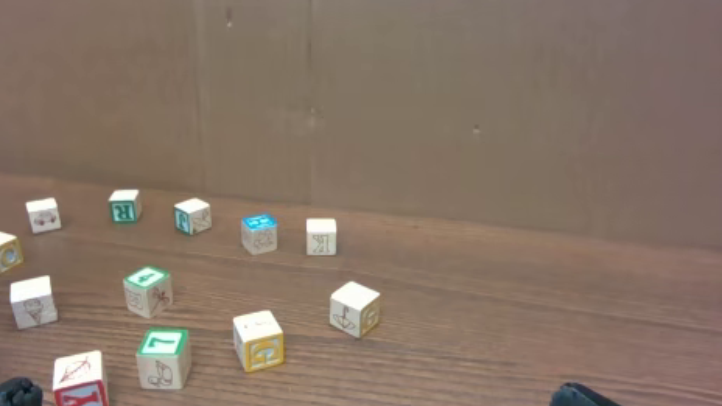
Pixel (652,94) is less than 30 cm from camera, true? No.
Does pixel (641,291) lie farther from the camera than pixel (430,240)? No.
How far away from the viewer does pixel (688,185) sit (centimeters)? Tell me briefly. Approximately 56.4 cm.
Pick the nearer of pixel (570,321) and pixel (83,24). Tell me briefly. Pixel (570,321) is nearer the lens.
